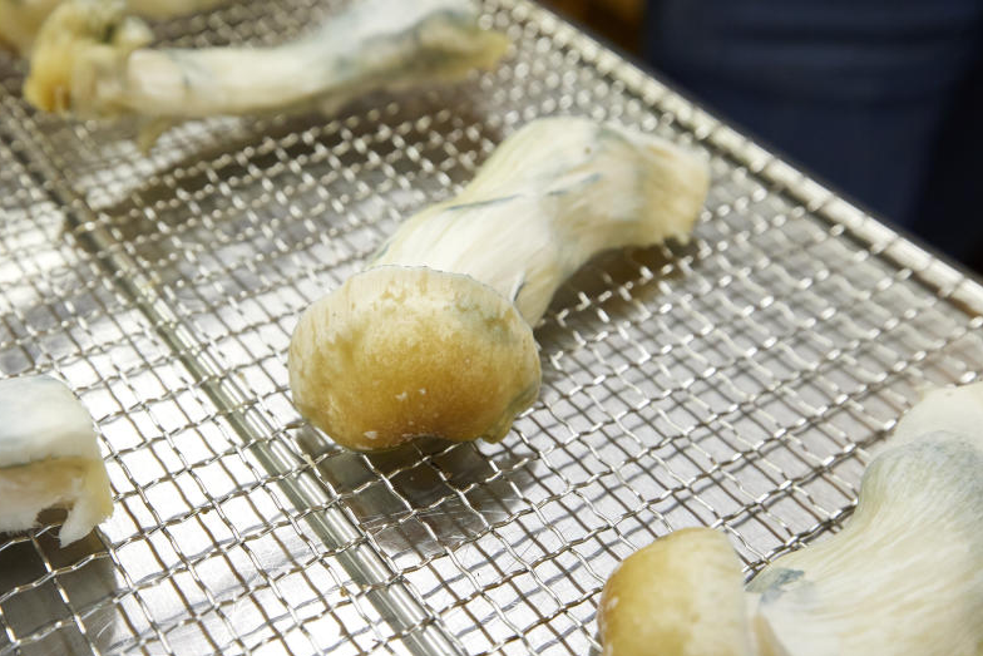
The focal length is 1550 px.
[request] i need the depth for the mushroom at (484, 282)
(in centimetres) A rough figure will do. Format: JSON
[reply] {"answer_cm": 27}
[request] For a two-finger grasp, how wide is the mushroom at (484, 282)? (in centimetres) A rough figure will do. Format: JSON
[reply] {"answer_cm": 4}
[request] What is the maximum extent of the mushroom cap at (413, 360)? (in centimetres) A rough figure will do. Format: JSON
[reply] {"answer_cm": 4}
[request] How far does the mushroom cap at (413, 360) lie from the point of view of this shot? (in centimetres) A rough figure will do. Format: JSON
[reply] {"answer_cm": 24}
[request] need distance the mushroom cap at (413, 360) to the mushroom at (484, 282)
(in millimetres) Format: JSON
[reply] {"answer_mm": 33}
